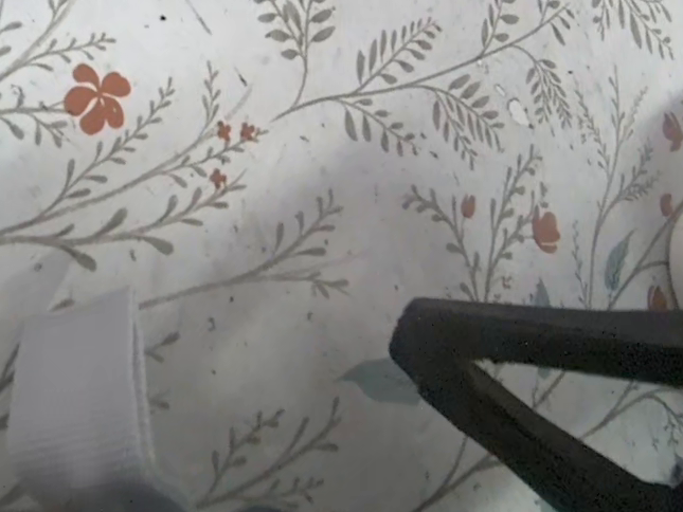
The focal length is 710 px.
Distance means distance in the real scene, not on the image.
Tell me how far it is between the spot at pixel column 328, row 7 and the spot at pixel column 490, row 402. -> ~8.9 centimetres
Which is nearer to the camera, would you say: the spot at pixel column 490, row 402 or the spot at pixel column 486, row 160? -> The spot at pixel column 490, row 402
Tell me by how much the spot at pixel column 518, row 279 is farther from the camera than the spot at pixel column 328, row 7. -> ~4.5 centimetres
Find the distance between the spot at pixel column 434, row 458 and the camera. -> ~18.9 centimetres
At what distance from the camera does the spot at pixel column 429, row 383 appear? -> ~18.0 centimetres
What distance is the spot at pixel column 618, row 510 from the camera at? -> ~18.0 centimetres
